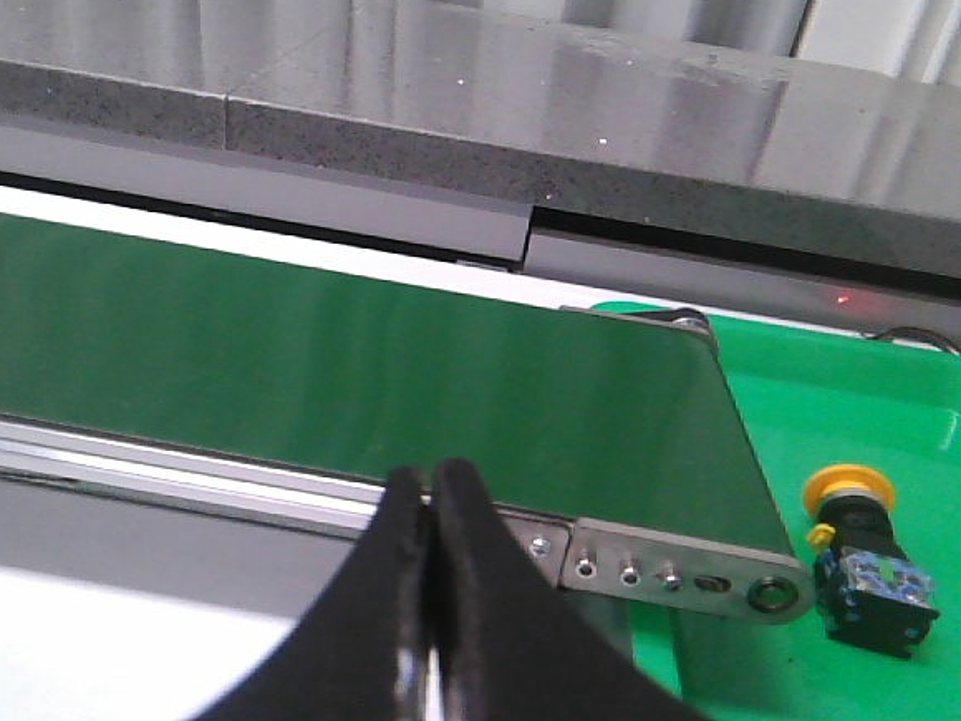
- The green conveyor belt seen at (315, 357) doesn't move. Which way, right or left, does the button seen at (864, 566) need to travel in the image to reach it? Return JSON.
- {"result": "left"}
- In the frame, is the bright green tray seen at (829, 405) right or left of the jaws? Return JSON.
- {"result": "right"}
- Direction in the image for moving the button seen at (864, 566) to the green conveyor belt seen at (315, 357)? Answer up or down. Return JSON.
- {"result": "up"}
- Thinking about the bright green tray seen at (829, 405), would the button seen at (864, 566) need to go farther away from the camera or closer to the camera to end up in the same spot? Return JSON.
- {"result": "farther"}
